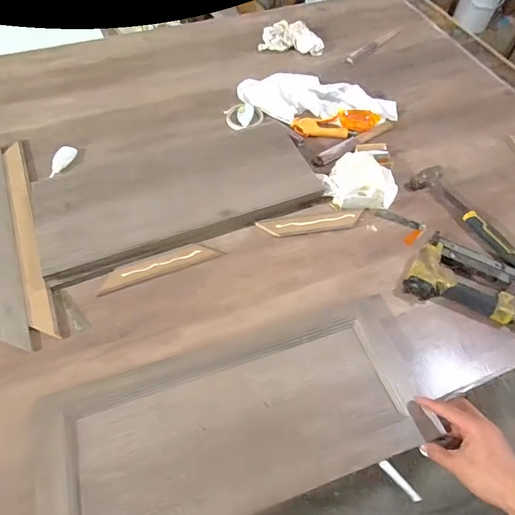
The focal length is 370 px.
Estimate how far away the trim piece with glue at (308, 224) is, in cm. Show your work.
Endpoints: (257, 227), (362, 213)
Real span ≈ 21.7 cm
Apparent span = √((362 − 257)² + (227 − 213)²) = 106 px
Depth = focal length × real span ÷ apparent span = 370 × 21.7 ÷ 106 = 75.7 cm
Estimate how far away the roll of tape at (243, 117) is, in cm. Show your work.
Endpoints: (226, 122), (262, 111)
Real span ≈ 9.4 cm
Apparent span = √((262 − 226)² + (122 − 111)²) = 38 px
Depth = focal length × real span ÷ apparent span = 370 × 9.4 ÷ 38 = 91.5 cm
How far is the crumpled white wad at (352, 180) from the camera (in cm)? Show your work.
Endpoints: (318, 179), (394, 179)
Real span ≈ 16.1 cm
Apparent span = 394 − 318 = 76 px
Depth = focal length × real span ÷ apparent span = 370 × 16.1 ÷ 76 = 78.4 cm
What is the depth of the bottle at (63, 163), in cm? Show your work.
Endpoints: (77, 149), (48, 178)
Real span ≈ 9.0 cm
Apparent span = √((77 − 48)² + (178 − 149)²) = 41 px
Depth = focal length × real span ÷ apparent span = 370 × 9.0 ÷ 41 = 81.2 cm
